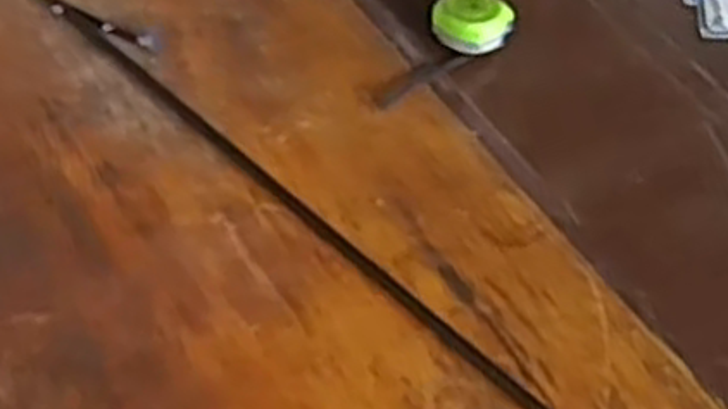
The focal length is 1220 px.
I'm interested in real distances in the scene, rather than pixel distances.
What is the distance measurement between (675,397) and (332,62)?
387 mm

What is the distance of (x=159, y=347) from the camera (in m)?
0.839

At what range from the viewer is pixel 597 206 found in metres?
0.928

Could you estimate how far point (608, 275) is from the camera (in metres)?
0.900

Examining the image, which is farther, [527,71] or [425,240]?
[527,71]

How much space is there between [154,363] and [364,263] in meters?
0.171

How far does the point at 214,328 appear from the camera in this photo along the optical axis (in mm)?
855

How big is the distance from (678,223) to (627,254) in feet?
0.158

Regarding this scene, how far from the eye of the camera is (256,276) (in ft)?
2.923

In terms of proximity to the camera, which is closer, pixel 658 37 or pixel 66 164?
pixel 66 164

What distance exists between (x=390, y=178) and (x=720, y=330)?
0.269m

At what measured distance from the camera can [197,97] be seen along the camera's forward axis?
984 millimetres

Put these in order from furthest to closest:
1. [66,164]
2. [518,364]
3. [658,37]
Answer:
[658,37] > [66,164] > [518,364]

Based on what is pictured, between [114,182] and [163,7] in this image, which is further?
[163,7]

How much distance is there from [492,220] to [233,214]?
19.5cm

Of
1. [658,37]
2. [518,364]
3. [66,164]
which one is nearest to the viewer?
[518,364]

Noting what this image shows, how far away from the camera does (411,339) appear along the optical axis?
2.829 ft

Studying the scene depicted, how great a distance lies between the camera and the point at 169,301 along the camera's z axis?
86.3cm

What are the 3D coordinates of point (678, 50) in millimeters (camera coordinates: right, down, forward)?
(265, -129, 1028)

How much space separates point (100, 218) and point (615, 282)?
1.262ft

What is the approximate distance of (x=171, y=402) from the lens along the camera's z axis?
2.685 ft

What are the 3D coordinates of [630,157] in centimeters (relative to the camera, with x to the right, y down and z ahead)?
(20.8, -3.6, 95.4)

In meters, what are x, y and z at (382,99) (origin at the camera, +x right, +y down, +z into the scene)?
(0.015, -0.085, 0.990)
